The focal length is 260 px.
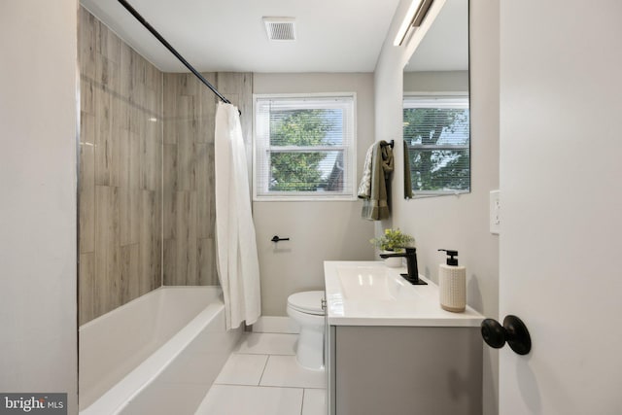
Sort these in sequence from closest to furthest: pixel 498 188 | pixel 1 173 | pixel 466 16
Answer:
1. pixel 1 173
2. pixel 498 188
3. pixel 466 16

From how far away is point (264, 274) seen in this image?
2.48 m

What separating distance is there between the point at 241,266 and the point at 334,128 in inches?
59.8

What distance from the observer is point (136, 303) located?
2.06 metres

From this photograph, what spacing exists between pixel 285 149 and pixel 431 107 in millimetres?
1569

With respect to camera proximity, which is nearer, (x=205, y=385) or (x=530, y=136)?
(x=530, y=136)

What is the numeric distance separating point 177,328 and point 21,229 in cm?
197

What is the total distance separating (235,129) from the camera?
83.7 inches

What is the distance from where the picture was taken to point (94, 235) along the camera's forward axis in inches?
68.1

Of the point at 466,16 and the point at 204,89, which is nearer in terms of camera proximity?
the point at 466,16

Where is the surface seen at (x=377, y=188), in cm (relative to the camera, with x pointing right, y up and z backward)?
(46, 14, -183)

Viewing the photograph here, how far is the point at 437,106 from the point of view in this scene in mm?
1112

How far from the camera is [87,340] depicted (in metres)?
1.62

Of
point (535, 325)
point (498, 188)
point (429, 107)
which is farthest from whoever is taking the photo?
point (429, 107)

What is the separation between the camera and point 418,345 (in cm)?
79

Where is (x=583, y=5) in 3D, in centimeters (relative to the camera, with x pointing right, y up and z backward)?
(36, 27, -35)

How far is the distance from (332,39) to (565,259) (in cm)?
213

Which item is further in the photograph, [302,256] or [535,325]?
[302,256]

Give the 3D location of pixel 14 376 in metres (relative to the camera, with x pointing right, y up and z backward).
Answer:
(-0.66, -0.37, -0.58)

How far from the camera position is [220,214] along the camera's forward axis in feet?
6.67

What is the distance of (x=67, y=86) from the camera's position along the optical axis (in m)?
0.69

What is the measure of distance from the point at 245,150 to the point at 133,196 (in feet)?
3.24

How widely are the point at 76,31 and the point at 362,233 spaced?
2196 millimetres
